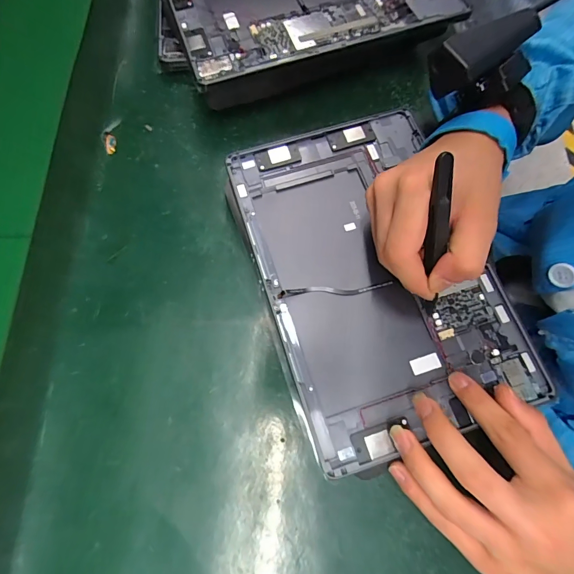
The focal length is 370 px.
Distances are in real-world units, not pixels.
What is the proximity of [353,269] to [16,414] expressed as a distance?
26.9 centimetres

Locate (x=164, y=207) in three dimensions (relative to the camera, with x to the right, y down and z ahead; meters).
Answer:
(-0.107, -0.070, 0.321)

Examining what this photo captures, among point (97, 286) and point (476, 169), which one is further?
point (97, 286)

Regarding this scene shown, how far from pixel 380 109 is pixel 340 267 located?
0.189 metres

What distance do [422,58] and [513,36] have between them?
0.159 m

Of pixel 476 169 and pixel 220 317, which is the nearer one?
pixel 476 169

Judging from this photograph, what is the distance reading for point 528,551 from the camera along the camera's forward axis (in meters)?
0.194

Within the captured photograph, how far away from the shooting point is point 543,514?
0.191 meters

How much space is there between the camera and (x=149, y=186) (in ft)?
1.066

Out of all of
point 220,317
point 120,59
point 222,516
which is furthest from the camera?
point 120,59

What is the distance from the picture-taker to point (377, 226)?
0.793ft

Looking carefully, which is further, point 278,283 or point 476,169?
point 278,283

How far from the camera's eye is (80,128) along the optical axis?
1.132ft

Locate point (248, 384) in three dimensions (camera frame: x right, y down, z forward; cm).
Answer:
(-2.9, 7.4, 27.8)

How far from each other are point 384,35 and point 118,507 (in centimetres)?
42.9

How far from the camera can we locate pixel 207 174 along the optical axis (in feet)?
1.096

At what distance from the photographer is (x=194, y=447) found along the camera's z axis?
0.263 m

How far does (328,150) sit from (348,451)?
235 millimetres

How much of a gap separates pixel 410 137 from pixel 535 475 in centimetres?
25.9

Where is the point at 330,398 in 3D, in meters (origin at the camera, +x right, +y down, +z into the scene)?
(0.030, 0.077, 0.252)

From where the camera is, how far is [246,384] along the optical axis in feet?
0.912

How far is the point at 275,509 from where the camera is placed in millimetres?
253

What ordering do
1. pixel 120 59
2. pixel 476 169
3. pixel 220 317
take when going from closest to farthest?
pixel 476 169, pixel 220 317, pixel 120 59
